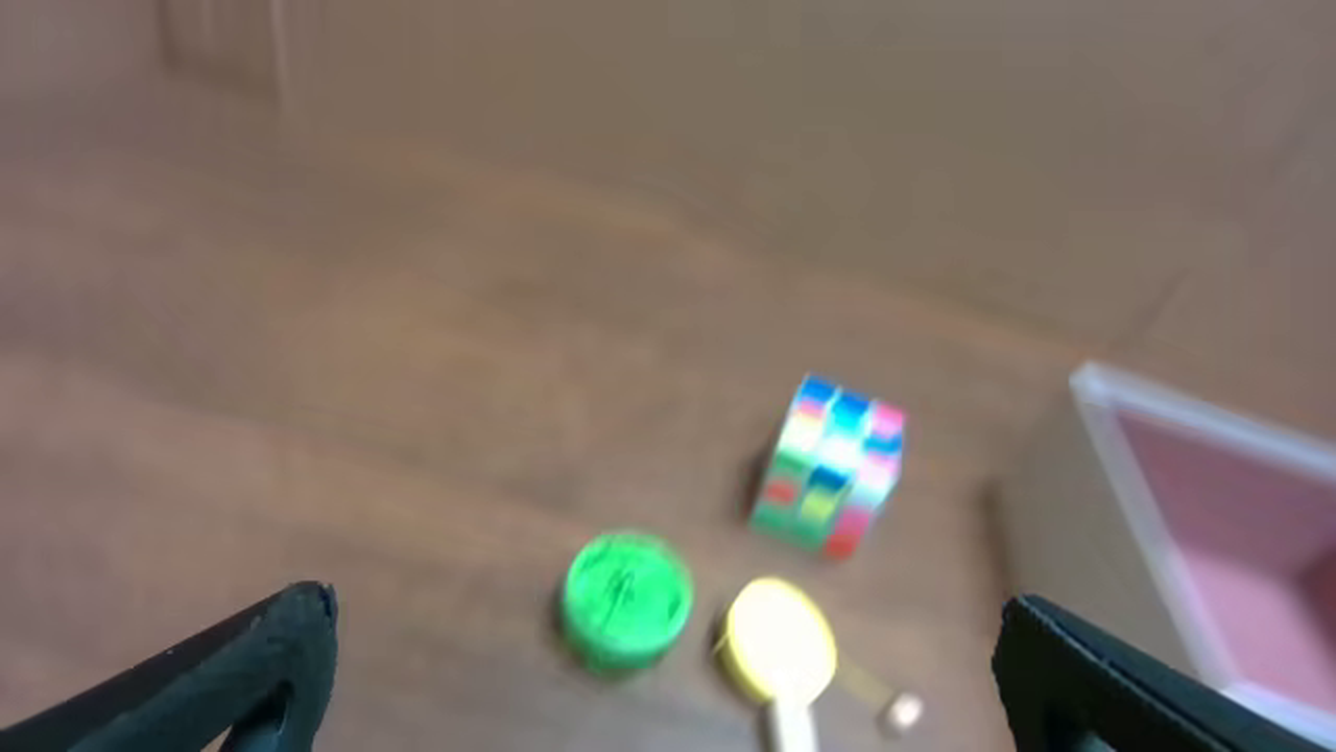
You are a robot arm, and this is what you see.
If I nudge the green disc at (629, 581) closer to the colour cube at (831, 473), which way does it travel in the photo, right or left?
right

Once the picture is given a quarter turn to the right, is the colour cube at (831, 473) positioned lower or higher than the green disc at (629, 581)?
lower

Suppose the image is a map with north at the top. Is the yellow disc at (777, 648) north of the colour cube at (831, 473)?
no

